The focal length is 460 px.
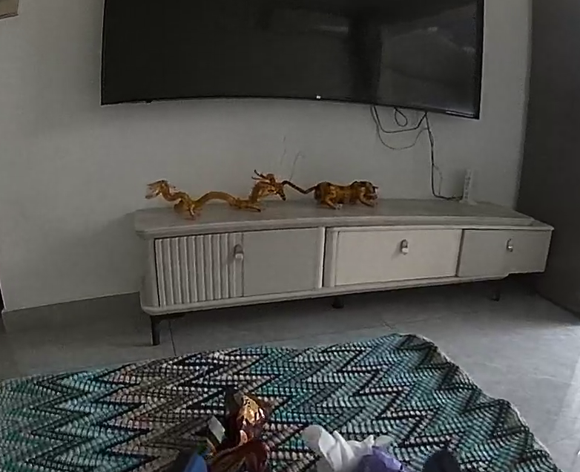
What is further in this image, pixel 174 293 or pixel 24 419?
pixel 174 293

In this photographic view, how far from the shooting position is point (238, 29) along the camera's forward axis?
154.0cm

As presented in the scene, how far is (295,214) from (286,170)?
0.269 metres

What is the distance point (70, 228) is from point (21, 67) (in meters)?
0.655

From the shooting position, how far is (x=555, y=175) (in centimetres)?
196.8

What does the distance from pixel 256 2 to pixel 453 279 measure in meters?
1.366

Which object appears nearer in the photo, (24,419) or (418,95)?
(24,419)

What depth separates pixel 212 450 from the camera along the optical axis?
0.338m

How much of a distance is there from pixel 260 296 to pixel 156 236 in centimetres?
42.6

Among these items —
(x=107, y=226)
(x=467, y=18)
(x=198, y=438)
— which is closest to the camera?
(x=198, y=438)

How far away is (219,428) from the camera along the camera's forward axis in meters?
0.358

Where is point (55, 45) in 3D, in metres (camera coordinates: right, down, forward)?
(-0.832, -0.731, 1.391)

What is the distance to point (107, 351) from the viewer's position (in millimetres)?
1418

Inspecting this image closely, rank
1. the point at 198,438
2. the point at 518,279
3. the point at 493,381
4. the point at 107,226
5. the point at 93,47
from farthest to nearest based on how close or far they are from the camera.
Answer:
the point at 518,279 > the point at 107,226 > the point at 93,47 > the point at 493,381 > the point at 198,438

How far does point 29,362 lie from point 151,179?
2.553 feet

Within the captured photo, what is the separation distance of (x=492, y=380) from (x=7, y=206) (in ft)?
5.991

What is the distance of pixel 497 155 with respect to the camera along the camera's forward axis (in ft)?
6.966

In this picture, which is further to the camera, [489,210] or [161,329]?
[489,210]

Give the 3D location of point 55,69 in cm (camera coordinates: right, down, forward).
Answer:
(-82.8, -64.1, 141.5)

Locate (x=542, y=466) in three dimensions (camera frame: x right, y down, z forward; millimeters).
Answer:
(226, 194, 320)

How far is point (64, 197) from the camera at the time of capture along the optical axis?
1.539m

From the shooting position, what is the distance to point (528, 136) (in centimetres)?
212.6

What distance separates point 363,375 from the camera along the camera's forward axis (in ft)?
1.572
